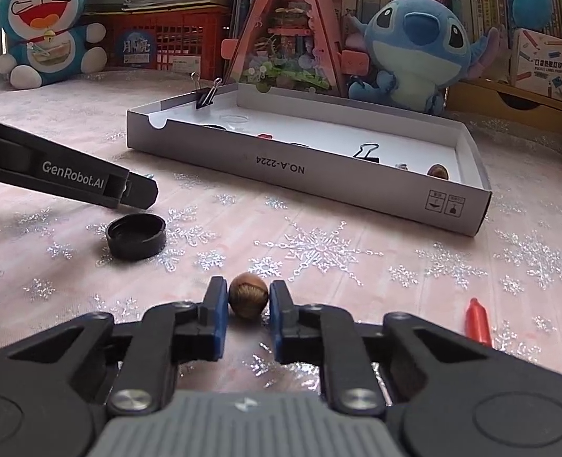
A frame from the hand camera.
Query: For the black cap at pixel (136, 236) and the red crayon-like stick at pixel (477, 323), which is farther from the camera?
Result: Looks like the black cap.
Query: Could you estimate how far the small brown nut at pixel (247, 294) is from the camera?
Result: Somewhere near 0.149m.
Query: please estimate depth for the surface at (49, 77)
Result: I'd say 0.607m.
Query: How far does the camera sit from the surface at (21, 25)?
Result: Depth: 0.524m.
